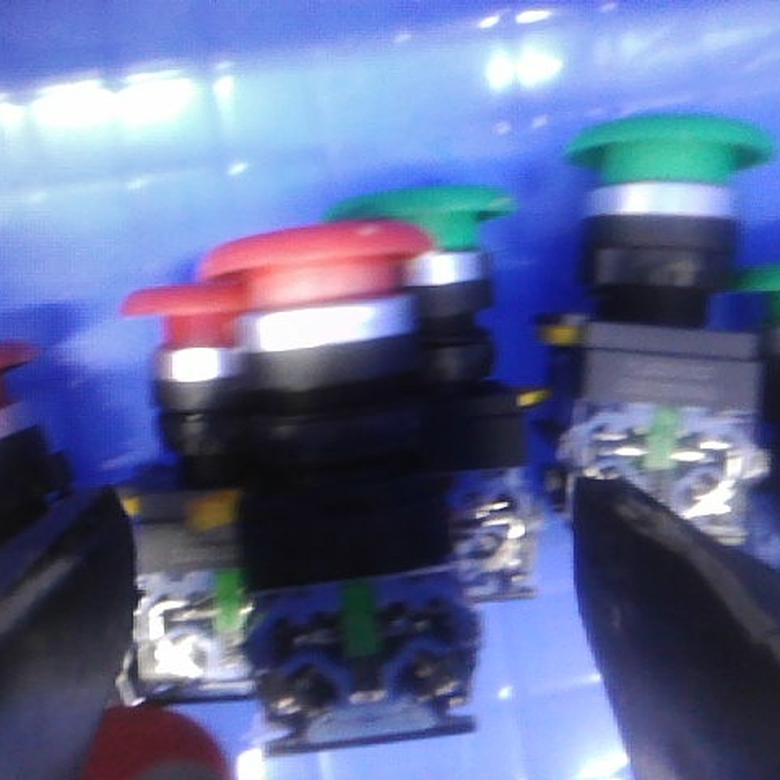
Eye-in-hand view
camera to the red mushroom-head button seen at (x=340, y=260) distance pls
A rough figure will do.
Roughly 12 cm
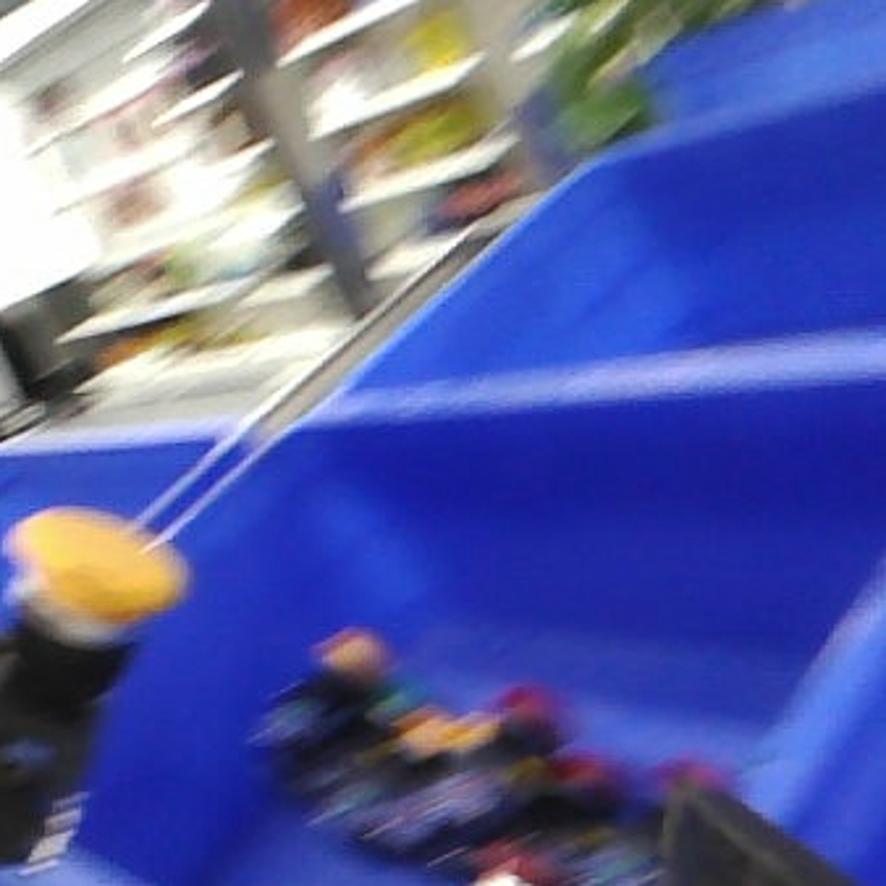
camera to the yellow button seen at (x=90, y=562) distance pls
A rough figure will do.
Roughly 27 cm
